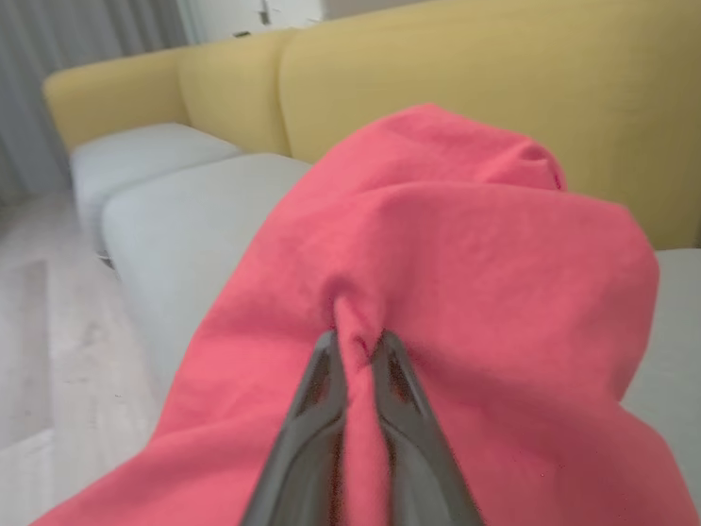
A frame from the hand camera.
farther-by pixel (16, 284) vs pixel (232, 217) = 0.81 m.
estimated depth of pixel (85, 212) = 1.50 m.
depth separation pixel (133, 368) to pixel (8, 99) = 1.61 m.
